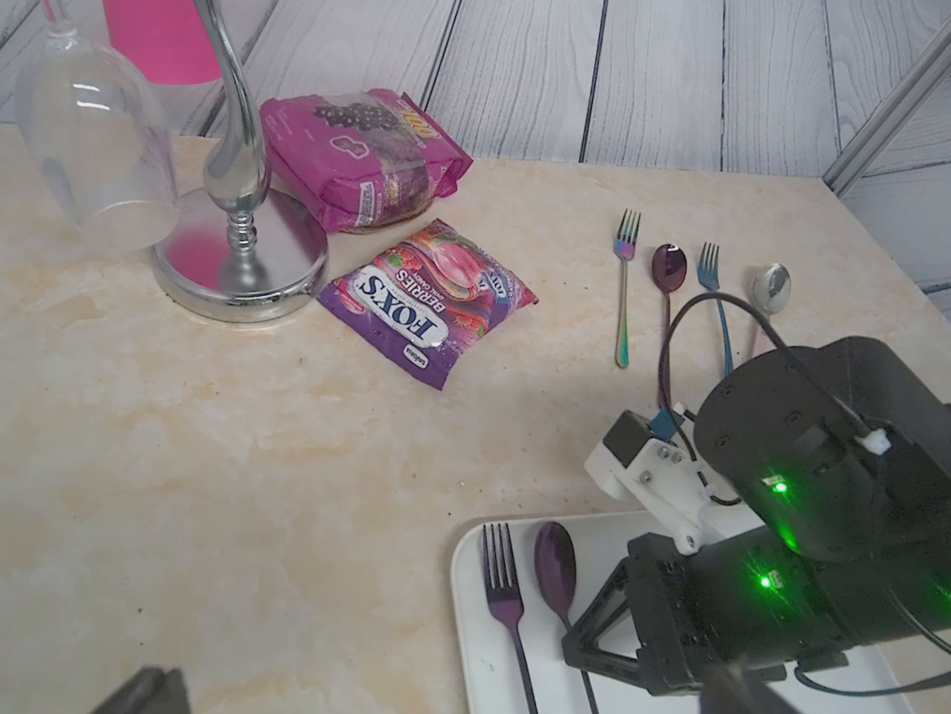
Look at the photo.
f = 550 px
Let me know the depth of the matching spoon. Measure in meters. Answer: Roughly 0.350 metres.
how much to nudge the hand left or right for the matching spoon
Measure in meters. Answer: 0.088 metres right.
